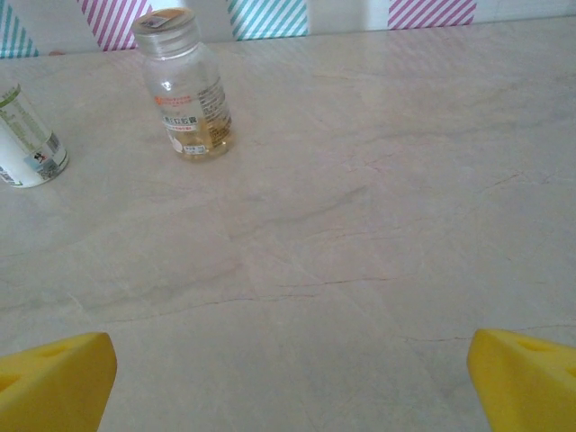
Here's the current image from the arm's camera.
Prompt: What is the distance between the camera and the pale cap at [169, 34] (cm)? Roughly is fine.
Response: 21cm or so.

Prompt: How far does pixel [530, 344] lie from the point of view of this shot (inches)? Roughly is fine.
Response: 3in.

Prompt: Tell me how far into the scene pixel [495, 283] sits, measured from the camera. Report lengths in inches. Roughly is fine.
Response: About 7in.

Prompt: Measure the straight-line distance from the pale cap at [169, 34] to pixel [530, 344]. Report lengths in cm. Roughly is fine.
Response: ~22cm

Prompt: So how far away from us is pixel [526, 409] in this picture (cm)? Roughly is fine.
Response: Looks like 7cm.

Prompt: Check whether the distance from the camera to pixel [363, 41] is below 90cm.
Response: yep

